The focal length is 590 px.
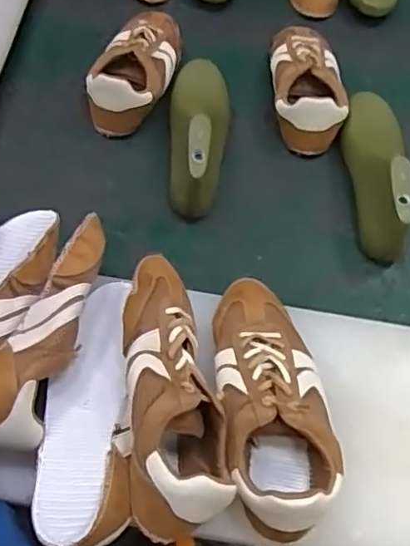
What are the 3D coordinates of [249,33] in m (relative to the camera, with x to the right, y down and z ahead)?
(0.070, -0.389, 0.964)

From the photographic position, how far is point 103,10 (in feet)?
3.088

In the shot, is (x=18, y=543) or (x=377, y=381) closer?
(x=18, y=543)

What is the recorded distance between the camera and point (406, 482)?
59.8cm

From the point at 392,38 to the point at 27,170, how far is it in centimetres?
62.6

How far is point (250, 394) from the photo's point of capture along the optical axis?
0.556 metres

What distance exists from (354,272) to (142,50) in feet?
1.387

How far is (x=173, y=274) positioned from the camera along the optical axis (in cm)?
59.2

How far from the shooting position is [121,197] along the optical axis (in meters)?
0.781

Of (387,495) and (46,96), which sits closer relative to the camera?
(387,495)

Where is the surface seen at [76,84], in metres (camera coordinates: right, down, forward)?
(-0.180, -0.266, 0.812)

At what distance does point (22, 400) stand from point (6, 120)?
449 millimetres

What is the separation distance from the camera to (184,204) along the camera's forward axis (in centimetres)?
75.4

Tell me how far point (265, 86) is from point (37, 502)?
680 mm

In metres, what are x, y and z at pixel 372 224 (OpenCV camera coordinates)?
(0.202, -0.059, 0.746)

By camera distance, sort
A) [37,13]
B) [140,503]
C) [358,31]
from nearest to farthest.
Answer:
[140,503], [37,13], [358,31]

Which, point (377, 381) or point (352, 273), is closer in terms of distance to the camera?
point (377, 381)

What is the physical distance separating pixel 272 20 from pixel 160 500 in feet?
2.588

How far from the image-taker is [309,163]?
2.819 ft

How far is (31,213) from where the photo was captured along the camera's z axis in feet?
2.116

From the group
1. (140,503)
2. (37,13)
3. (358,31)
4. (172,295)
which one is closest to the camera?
(140,503)

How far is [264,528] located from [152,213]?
0.401 metres

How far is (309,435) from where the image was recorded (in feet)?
1.819
